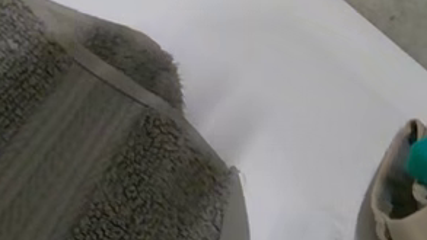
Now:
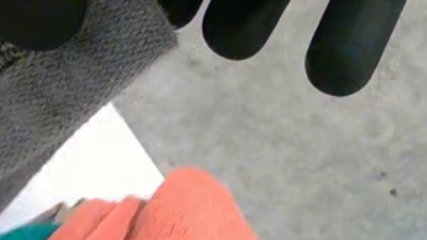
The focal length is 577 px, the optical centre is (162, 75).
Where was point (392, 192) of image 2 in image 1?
out of view
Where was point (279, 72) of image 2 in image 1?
out of view
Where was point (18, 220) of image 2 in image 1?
[382, 144]
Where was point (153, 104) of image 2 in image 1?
out of view
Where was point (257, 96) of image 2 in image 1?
out of view
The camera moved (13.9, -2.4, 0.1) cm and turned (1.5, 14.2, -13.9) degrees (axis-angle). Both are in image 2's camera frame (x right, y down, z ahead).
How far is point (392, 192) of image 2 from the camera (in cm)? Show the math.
Same point in image 1: out of view, so can't triangulate
Estimated depth ~ 60.5 cm
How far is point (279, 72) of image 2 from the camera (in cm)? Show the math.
Same point in image 1: out of view, so can't triangulate
Estimated depth ~ 60.5 cm
